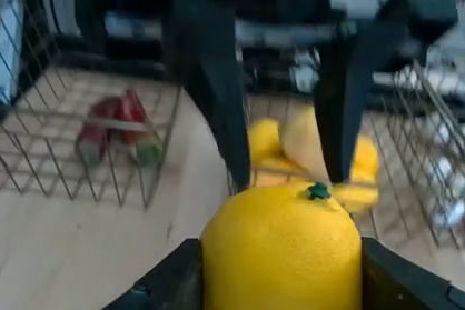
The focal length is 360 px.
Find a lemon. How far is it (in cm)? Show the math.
Pixel: (280, 240)
Opposite edges: (204, 287), (360, 287)
Size in the image = 360 − 204 = 156 px
Physical size ≈ 4.1 cm
Depth = focal length × physical size ÷ size in the image = 360 × 4.1 ÷ 156 = 9.5 cm
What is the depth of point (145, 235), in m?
0.355
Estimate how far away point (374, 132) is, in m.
0.539
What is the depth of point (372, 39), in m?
0.162
